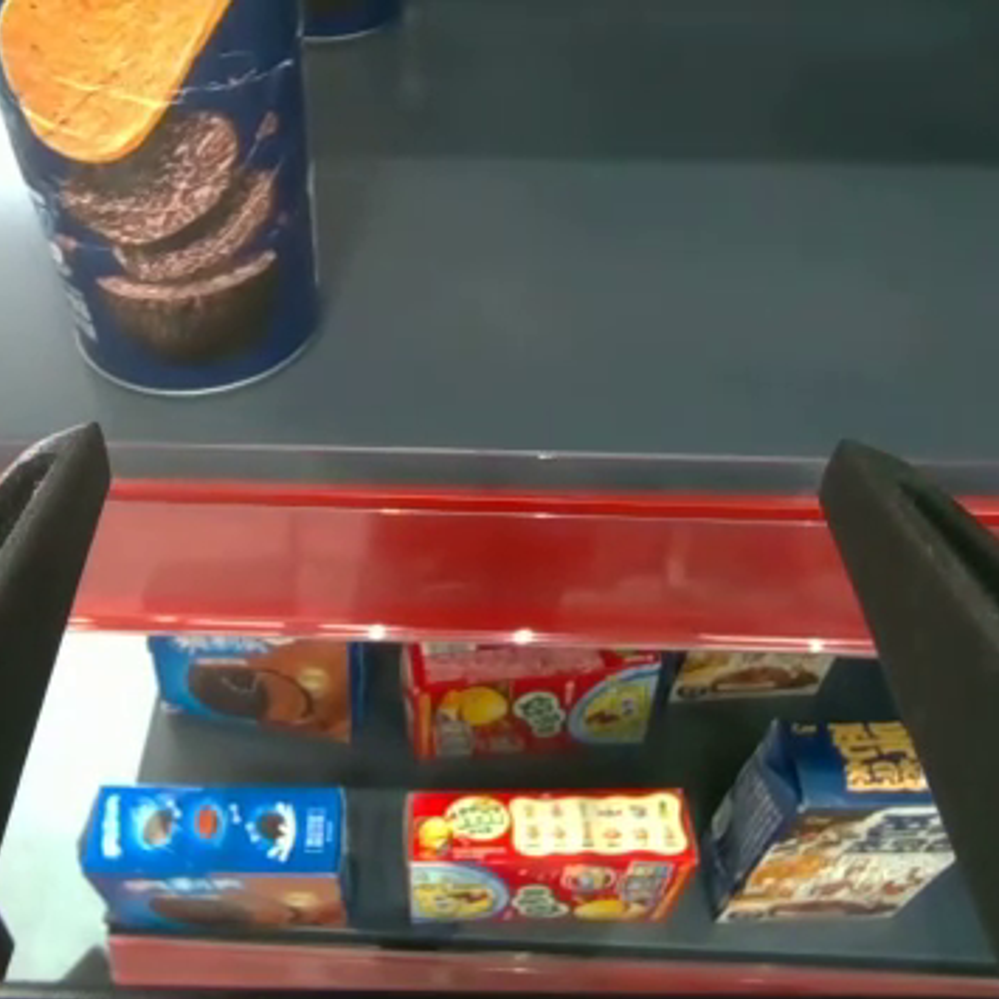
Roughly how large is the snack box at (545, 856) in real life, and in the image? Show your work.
Actual span ≈ 14.6 cm
Edges: (409, 856), (696, 856)
Apparent span = 696 - 409 = 287 px
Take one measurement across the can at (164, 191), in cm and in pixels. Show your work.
Actual span ≈ 6.0 cm
Edges: (35, 200), (307, 183)
Apparent span = √((307 - 35)² + (200 - 183)²) = 273 px
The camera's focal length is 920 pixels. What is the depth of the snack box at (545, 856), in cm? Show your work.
Depth = focal length × actual span / apparent span = 920 × 14.6 / 287 = 46.8 cm
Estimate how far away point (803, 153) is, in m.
0.302
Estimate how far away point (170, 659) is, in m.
0.577
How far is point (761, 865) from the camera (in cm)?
45.7
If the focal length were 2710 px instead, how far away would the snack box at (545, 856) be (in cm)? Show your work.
Depth = focal length × actual span / apparent span = 2710 × 14.6 / 287 = 137.9 cm
